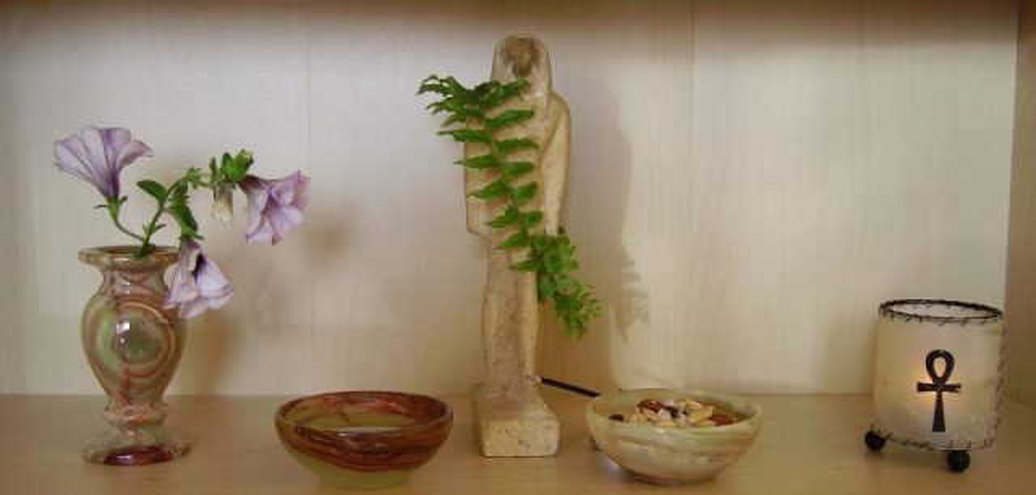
In terms of distance from the camera, does the shallow ceramic bowl near column 672, row 442 exceed the spot at column 734, row 311? Answer: no
Quick one: depth of the standing stone figure near column 507, row 285? Answer: 94.7 cm
So how far is the standing stone figure near column 507, row 285 from the flower arrangement near column 174, row 204? Answer: 20.8 cm
